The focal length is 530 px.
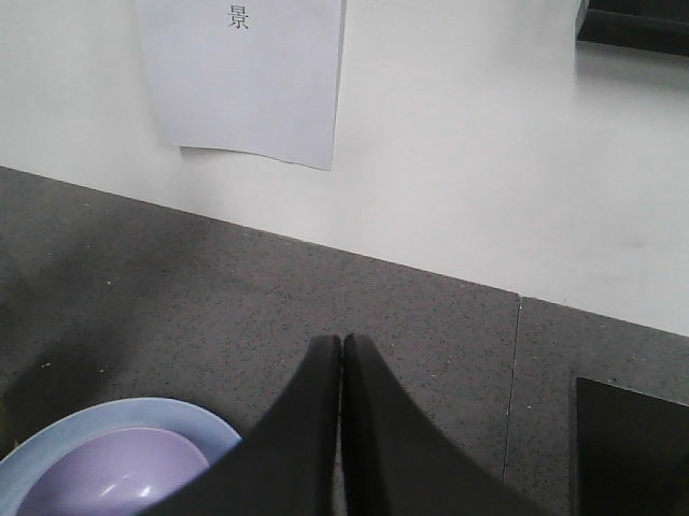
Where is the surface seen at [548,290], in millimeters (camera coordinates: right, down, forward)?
(230, 58, 612)

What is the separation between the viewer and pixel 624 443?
1.556 feet

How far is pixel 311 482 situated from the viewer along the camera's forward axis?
0.210 feet

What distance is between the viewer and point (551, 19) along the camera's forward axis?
17.89 inches

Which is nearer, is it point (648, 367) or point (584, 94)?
point (584, 94)

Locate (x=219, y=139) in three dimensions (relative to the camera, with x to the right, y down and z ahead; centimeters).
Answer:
(-15.0, -11.9, 62.9)

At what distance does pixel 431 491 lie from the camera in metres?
0.06

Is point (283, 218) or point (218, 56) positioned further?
point (283, 218)

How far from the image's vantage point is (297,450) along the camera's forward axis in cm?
7.2

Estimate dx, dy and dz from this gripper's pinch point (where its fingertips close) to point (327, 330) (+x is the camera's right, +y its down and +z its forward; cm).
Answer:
(-2.0, 6.7, 45.1)

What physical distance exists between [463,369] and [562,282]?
160 mm

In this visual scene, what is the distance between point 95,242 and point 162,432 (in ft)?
1.15

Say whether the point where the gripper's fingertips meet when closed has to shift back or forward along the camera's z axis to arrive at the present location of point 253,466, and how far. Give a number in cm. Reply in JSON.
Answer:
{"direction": "back", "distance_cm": 5.2}

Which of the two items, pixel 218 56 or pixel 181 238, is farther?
pixel 181 238

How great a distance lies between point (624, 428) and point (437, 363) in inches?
6.85

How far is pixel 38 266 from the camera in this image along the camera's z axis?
0.63m

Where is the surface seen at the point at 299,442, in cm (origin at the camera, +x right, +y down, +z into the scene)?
(-0.7, 2.8, 7.5)

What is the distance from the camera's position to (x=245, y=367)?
529 mm

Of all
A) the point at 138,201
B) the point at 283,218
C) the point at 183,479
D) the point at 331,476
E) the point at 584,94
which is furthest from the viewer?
the point at 138,201

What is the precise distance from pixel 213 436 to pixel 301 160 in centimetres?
31.4

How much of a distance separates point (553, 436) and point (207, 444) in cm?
30.4

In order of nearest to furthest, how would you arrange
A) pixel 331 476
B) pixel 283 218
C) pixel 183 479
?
pixel 331 476, pixel 183 479, pixel 283 218

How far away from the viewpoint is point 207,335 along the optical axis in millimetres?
558

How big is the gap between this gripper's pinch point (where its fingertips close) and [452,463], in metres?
0.05

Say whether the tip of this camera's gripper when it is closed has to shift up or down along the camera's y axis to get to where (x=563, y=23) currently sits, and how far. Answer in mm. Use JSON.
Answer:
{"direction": "up", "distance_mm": 213}

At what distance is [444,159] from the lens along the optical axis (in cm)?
55.8

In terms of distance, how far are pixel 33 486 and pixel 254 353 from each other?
0.721 ft
